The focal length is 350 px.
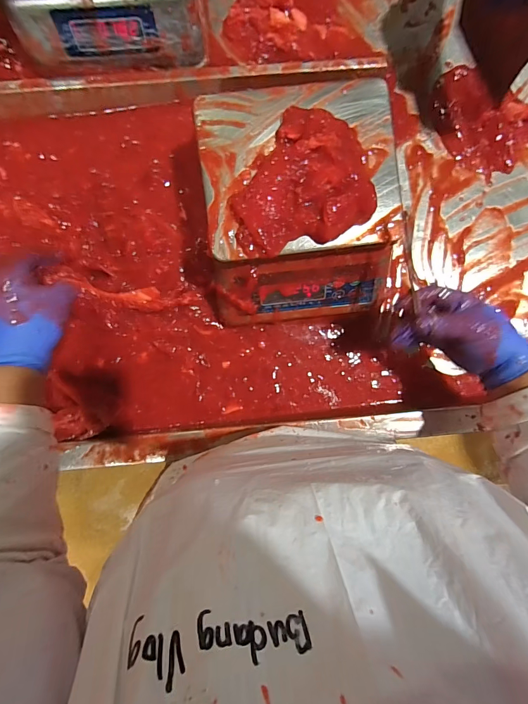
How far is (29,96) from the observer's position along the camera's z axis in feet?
1.592

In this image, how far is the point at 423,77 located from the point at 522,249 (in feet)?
0.997

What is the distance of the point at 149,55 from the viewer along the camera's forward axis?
0.488 meters

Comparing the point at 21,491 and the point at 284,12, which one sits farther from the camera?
the point at 284,12

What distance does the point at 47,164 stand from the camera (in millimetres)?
503

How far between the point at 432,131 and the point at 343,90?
215 mm

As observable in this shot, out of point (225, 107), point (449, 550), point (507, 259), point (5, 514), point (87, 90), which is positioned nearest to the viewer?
point (449, 550)

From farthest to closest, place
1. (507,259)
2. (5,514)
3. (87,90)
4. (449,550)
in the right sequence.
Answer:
(507,259) > (87,90) > (5,514) > (449,550)

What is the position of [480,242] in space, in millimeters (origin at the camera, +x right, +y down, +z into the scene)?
(333, -169, 541)

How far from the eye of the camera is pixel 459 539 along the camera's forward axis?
0.202 m

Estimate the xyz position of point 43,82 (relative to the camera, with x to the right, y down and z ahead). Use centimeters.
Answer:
(-29.7, -36.2, 47.4)

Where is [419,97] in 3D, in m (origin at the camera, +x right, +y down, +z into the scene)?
(0.238, -0.390, 0.541)

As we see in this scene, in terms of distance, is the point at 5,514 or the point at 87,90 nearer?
the point at 5,514

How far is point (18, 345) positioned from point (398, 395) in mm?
488

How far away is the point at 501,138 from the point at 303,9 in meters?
0.350

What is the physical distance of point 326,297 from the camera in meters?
0.480

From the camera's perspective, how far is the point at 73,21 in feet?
1.458

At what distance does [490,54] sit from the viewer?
1.467ft

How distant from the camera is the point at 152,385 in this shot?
0.508m

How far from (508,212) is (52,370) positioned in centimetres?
71.9

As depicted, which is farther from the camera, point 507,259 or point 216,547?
point 507,259

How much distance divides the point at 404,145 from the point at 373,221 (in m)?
0.228

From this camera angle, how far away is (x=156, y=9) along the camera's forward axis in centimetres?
44.2
